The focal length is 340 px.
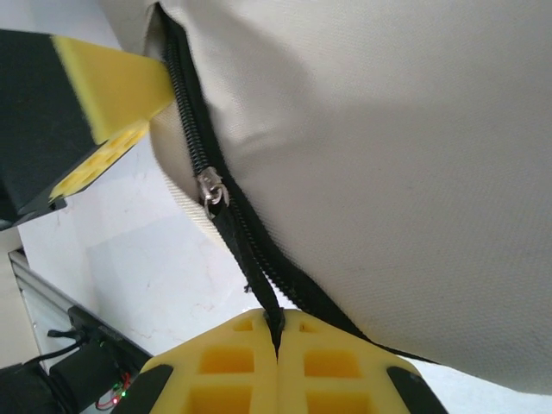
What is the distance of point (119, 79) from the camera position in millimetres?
117

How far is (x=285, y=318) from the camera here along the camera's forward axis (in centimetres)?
8.4

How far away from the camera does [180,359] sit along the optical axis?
0.066 m

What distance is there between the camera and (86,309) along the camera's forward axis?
1.454 ft

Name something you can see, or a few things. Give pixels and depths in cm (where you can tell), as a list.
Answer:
- black pull strap (259, 278)
- metal zipper slider (210, 187): 12.1 cm

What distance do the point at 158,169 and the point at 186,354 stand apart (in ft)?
0.704

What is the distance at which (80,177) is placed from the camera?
126 mm

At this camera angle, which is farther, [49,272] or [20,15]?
[49,272]

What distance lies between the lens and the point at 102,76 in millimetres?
112

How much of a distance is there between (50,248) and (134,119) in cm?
42.5

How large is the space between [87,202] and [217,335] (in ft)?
1.077

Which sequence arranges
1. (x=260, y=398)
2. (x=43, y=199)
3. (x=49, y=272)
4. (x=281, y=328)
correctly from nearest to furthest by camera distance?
(x=260, y=398) < (x=281, y=328) < (x=43, y=199) < (x=49, y=272)

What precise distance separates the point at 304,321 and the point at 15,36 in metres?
0.118

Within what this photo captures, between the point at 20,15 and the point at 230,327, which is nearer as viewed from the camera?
the point at 230,327

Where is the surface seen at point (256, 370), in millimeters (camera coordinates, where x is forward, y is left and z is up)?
(63, 3, -31)

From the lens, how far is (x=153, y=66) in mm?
132

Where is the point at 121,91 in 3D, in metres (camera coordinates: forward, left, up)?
(0.117, 0.053, 0.040)

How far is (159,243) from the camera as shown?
0.956 ft
